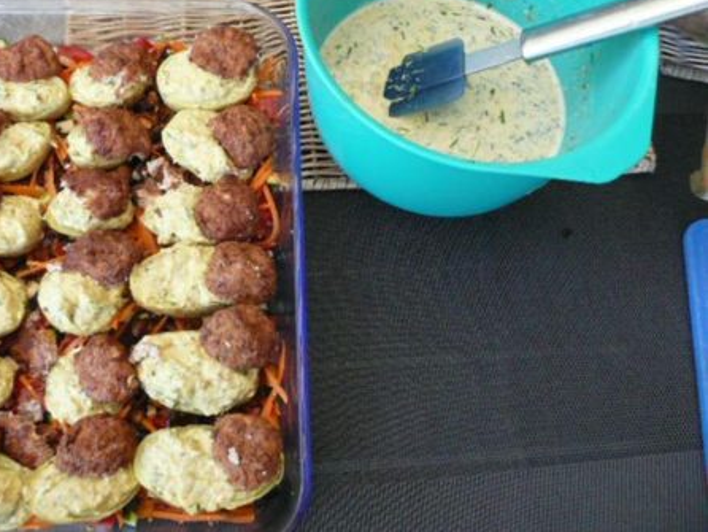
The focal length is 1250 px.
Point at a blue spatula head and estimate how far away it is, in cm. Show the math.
Pixel: (427, 80)
Endpoints: (389, 107), (464, 54)
Size in the image = sqrt((464 - 389)^2 + (107 - 54)^2) = 92 px
Actual size ≈ 5.3 cm
Depth = focal length * actual size / size in the image = 1250 * 5.3 / 92 = 72.0 cm
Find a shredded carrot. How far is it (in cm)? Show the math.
Pixel: (183, 516)
Endpoints: (135, 510), (253, 518)
Size in the image = sqrt((253 - 135)^2 + (518 - 510)^2) = 118 px
Actual size ≈ 6.3 cm
Depth = focal length * actual size / size in the image = 1250 * 6.3 / 118 = 66.7 cm
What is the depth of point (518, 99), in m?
0.762
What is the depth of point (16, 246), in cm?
71.1
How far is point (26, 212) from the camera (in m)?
0.718
